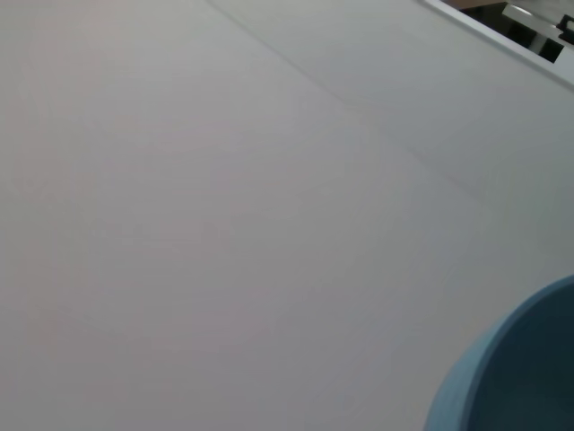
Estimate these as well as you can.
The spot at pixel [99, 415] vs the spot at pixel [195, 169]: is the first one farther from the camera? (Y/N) N
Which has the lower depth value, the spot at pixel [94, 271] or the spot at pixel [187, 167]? the spot at pixel [94, 271]
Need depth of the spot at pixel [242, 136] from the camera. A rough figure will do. about 79 centimetres
